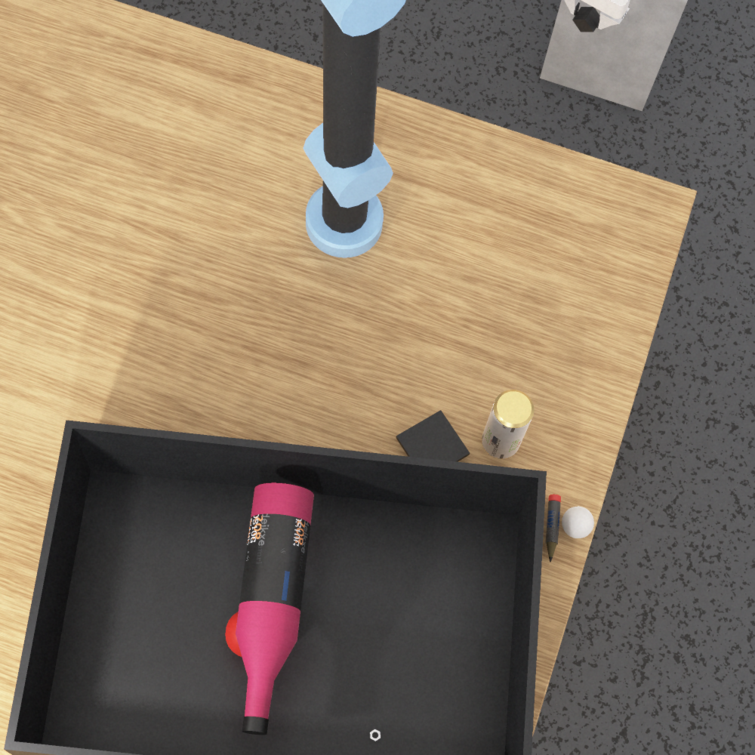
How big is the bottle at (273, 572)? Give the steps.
True size ≈ 30.4 cm
Opposite edges: (254, 734), (285, 484)
Size in the image = √((285 - 254)² + (734 - 484)²) = 252 px
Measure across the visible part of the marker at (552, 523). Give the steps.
True size ≈ 9.1 cm
Opposite edges: (550, 562), (555, 495)
Size in the image = √((555 - 550)² + (562 - 495)²) = 67 px
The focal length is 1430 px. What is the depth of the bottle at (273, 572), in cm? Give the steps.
Distance = focal length × true size / size in the image = 1430 × 30.4 / 252 = 172.5 cm
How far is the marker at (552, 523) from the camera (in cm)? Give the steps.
Distance = focal length × true size / size in the image = 1430 × 9.1 / 67 = 194.2 cm
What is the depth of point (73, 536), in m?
1.846
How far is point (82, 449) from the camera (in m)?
1.837
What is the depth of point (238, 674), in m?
1.826
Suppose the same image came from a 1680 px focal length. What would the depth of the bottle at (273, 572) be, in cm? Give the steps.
Distance = focal length × true size / size in the image = 1680 × 30.4 / 252 = 202.7 cm
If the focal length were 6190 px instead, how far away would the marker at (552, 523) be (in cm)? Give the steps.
Distance = focal length × true size / size in the image = 6190 × 9.1 / 67 = 840.7 cm
